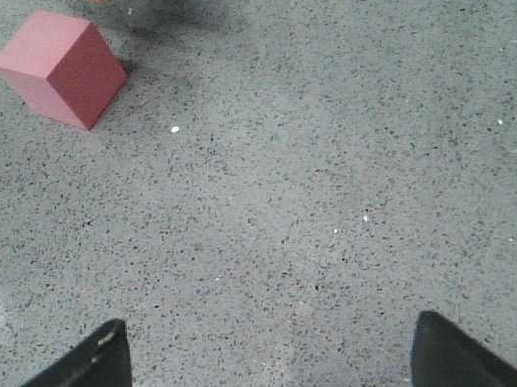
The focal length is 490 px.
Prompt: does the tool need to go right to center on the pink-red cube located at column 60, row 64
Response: No.

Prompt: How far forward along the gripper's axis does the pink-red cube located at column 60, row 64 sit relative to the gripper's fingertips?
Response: 0.270 metres.

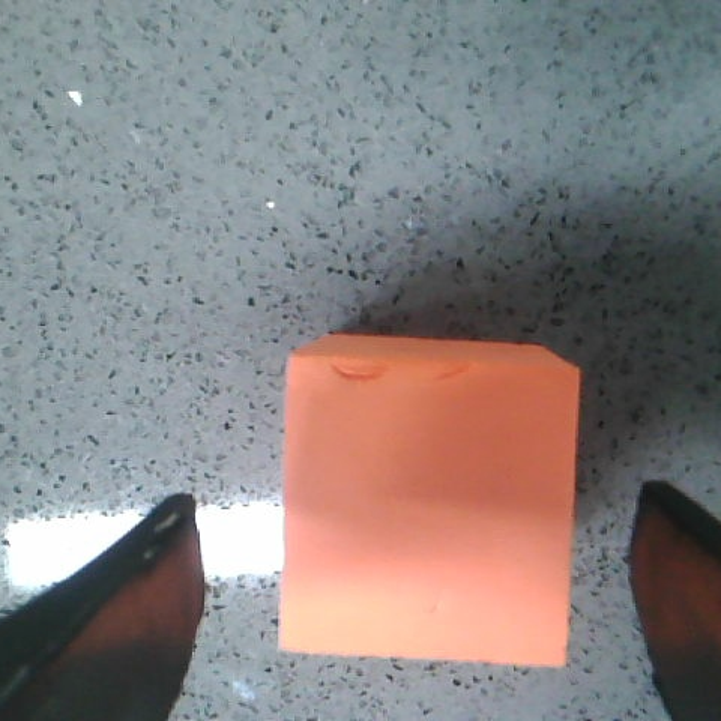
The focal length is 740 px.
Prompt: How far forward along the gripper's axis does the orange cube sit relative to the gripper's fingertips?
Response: 0.036 metres.

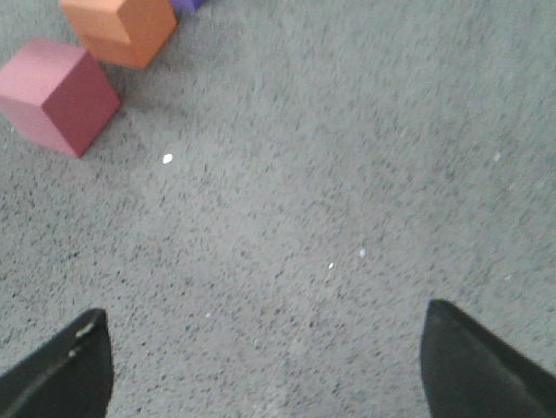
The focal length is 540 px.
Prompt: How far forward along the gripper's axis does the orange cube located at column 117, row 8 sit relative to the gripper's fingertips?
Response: 0.349 metres.

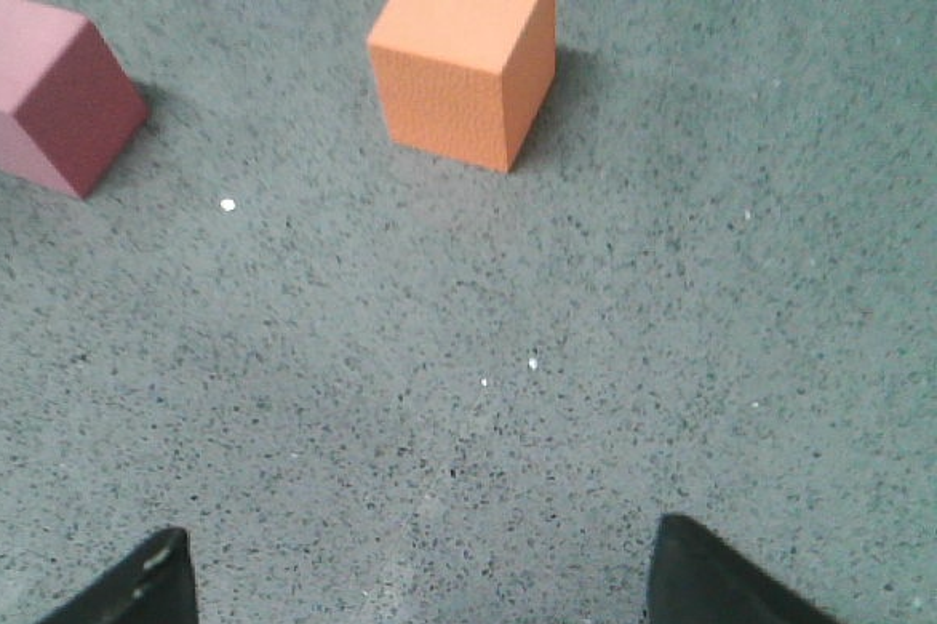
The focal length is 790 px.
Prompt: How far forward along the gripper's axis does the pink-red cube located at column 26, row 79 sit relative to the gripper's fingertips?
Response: 0.264 metres.

